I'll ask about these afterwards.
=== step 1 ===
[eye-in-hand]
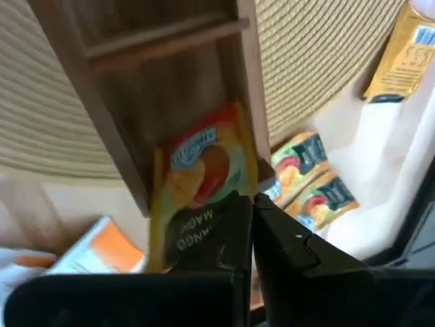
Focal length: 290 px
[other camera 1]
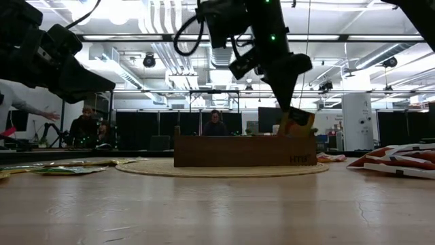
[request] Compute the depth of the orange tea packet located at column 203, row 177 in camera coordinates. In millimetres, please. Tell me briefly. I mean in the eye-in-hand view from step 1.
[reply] That's 130 mm.
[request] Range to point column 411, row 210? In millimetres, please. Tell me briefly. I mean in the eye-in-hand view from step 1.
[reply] Looks like 409 mm.
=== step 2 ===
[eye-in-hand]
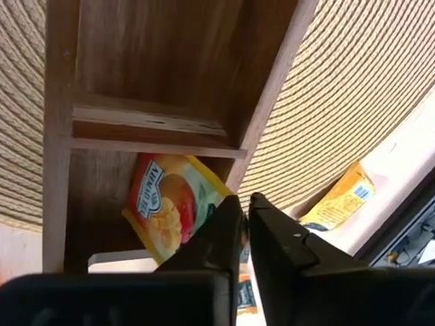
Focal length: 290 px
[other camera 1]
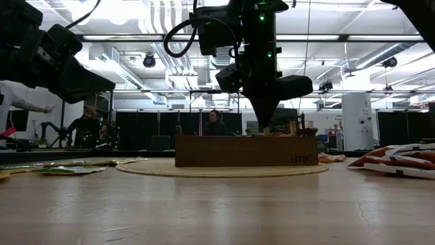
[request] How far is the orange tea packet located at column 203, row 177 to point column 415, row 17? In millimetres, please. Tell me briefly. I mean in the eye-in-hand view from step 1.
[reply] About 211 mm, straight-line.
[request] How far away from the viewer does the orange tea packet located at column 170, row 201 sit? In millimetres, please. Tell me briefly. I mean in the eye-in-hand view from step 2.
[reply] Around 143 mm.
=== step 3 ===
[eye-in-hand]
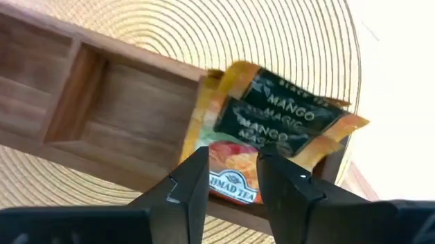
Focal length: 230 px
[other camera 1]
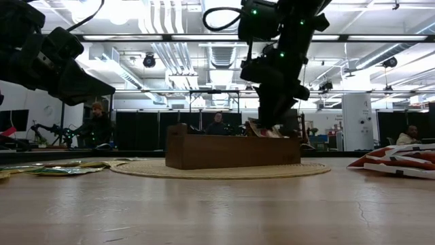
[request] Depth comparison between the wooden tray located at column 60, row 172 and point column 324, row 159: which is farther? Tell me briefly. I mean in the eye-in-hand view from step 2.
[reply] Looks like point column 324, row 159.
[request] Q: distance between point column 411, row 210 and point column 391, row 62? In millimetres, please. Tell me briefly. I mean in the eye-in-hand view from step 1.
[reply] I'd say 267 mm.
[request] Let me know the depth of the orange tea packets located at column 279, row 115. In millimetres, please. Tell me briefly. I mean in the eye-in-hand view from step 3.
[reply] The depth is 105 mm.
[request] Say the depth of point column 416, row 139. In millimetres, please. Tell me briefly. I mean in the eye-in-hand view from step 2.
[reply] Approximately 269 mm.
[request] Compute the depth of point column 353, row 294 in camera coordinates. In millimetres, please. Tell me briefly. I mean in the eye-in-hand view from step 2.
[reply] It's roughly 39 mm from the lens.
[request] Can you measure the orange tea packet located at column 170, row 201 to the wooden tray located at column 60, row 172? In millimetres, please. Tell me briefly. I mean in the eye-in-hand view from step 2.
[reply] Around 51 mm, point to point.
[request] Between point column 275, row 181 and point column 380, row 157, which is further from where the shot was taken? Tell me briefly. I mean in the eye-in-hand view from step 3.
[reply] Point column 380, row 157, by depth.
